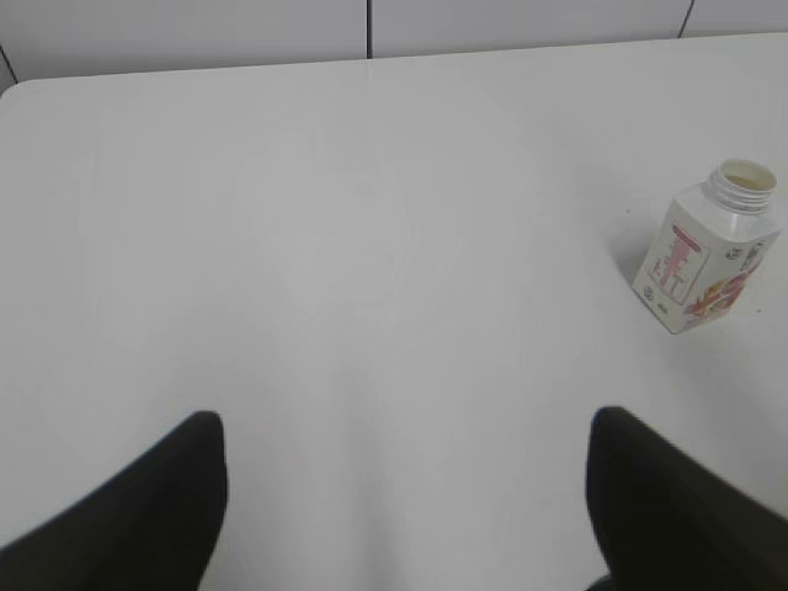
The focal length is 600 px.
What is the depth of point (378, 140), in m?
0.525
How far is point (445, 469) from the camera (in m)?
0.306
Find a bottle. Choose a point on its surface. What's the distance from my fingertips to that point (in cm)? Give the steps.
Where the fingertips would meet: at (407, 454), depth ~ 12.0 cm
Bottle: at (720, 227), depth ~ 31.7 cm
Forward = object depth - fingertip depth = 31.7 - 12.0 = 19.7 cm
Right of the fingertips ~ 16.7 cm
Down from the fingertips ~ -6.0 cm
Distance = sqrt(forward**2 + right**2 + down**2) = sqrt(19.7**2 + 16.7**2 + (-6.0)**2) = 26.5 cm
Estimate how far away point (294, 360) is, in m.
0.357
